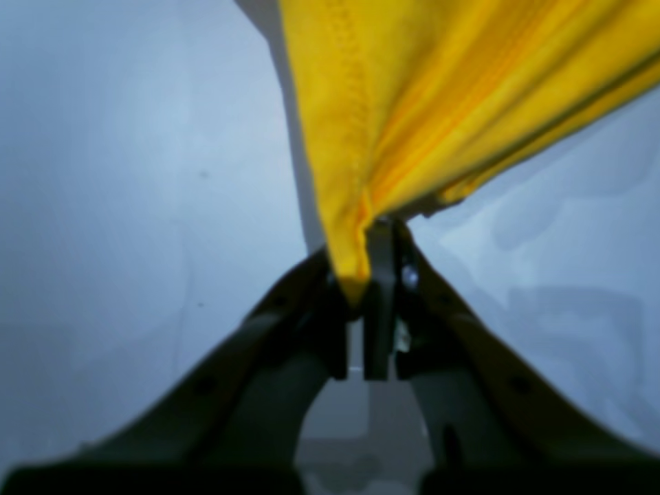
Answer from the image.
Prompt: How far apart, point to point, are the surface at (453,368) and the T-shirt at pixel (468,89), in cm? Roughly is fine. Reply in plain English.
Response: ~8 centimeters

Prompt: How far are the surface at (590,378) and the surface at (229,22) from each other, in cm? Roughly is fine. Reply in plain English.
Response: approx 17 centimeters

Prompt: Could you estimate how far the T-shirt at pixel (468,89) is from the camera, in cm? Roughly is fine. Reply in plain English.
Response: About 10 centimeters from the camera.

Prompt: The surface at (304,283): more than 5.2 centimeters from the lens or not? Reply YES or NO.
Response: YES

